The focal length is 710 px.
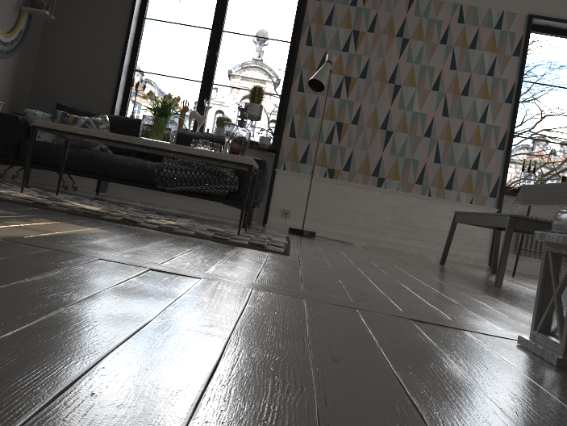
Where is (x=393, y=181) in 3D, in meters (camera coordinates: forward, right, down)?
(7.40, 1.12, -0.33)

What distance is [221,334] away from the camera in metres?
1.40

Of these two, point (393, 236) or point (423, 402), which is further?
point (393, 236)

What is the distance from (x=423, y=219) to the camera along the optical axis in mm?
7399

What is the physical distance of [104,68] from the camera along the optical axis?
24.3 feet

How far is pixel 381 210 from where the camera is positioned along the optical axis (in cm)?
741

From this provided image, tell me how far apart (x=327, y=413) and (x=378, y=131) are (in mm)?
6547

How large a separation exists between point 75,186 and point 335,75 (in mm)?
2951

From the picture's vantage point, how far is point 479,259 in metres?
7.38

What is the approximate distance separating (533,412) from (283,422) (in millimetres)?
547

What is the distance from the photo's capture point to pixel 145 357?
1106 millimetres

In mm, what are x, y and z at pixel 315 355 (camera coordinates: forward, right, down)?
(1384, 60, 268)

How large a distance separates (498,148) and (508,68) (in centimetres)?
84

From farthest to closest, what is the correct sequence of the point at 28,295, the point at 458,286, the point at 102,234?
the point at 458,286, the point at 102,234, the point at 28,295

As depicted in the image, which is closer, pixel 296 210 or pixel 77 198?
pixel 77 198

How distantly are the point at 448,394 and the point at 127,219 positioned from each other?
2.83m

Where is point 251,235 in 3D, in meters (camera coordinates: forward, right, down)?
(4.51, -0.20, 0.14)

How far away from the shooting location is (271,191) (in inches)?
291

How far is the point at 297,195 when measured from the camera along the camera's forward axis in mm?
7410

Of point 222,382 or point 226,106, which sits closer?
point 222,382

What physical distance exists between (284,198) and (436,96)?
6.21ft

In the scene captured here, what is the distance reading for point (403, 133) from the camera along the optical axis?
740 centimetres

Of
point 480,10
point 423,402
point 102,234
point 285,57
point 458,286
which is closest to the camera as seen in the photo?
point 423,402
